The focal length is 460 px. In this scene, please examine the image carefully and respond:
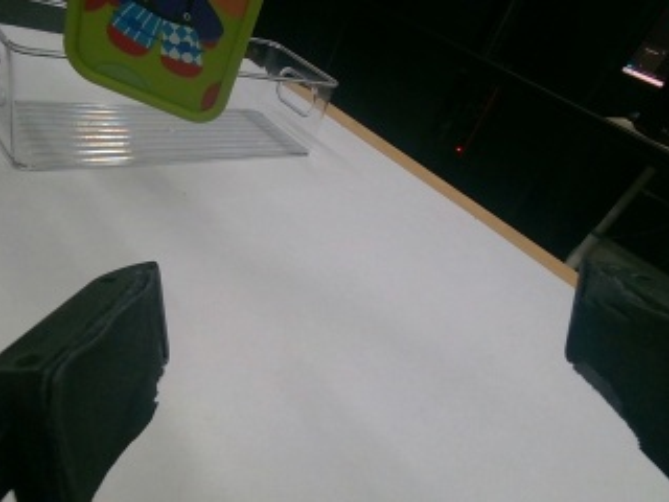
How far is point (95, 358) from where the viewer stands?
65mm

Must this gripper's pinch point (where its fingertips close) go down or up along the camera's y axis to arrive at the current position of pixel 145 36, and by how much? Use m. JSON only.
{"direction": "up", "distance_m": 0.104}

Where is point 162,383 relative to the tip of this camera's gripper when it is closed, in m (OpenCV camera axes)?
(-0.080, 0.048, 0.077)

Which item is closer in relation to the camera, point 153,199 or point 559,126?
point 153,199

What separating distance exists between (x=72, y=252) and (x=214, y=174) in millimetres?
137

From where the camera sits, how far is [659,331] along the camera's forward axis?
69 mm

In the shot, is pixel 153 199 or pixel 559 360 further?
pixel 559 360

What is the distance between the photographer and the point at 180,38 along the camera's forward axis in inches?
7.89

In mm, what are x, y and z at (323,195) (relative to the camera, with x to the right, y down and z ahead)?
(-10, -47, 385)

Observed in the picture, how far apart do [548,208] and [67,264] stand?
67.39 inches

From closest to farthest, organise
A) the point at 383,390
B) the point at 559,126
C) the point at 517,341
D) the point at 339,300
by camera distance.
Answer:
the point at 383,390
the point at 339,300
the point at 517,341
the point at 559,126

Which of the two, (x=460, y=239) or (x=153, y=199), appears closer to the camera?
(x=153, y=199)

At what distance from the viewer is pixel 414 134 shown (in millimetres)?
1682

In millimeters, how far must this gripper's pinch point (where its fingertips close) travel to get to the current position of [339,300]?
169

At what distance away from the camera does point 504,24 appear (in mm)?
1658

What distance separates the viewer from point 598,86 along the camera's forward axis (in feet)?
4.551

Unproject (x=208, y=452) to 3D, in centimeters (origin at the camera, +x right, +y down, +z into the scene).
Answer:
(-4.9, 7.8, 17.4)

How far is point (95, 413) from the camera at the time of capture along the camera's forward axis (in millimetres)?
66

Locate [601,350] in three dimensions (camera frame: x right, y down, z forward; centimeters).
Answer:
(4.8, 1.8, 8.2)

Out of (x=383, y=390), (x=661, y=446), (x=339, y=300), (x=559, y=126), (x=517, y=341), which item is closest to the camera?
(x=661, y=446)

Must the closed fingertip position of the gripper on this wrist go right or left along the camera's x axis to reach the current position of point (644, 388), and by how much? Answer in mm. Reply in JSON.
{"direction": "right", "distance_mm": 43}

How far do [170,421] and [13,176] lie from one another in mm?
184

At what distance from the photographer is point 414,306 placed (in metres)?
0.304

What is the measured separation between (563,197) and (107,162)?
1.638 metres

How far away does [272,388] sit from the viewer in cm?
20.9

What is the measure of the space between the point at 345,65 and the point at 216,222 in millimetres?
1589

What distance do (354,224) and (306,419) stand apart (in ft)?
0.624
